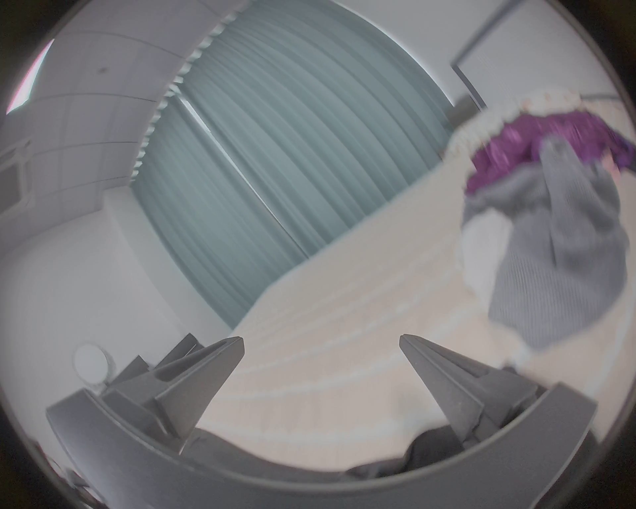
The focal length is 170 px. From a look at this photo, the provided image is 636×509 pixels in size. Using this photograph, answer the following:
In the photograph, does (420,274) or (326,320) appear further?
(326,320)

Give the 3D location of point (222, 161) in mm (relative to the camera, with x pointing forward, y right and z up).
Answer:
(1299, -856, 837)

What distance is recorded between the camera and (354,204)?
4.102 ft

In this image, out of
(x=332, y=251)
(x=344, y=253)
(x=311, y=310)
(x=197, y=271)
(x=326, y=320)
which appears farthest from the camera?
(x=197, y=271)

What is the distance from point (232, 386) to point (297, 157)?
136.6 cm

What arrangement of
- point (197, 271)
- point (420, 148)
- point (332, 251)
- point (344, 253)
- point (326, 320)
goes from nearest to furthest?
point (326, 320) → point (344, 253) → point (332, 251) → point (420, 148) → point (197, 271)

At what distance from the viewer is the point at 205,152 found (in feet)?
4.236

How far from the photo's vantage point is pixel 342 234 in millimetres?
1356

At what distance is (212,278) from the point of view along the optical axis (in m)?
1.855

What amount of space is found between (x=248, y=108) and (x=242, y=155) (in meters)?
0.405

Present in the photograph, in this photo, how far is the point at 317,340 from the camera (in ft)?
1.004

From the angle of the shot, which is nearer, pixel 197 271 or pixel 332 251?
pixel 332 251

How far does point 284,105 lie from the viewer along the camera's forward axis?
104.6 cm

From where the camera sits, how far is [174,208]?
5.274 ft

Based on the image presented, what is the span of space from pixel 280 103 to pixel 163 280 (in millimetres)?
2306

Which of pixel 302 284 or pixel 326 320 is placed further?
pixel 302 284

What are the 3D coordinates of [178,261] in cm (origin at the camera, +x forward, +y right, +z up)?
(191.1, -186.8, -9.1)

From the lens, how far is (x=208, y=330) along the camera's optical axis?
1.875 m

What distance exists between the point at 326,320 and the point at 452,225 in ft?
1.075

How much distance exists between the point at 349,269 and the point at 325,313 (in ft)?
0.542

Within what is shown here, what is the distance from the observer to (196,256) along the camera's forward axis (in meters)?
1.786

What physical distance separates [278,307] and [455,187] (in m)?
0.743

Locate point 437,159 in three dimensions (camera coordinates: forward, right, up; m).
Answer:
(1.010, 0.888, 0.703)
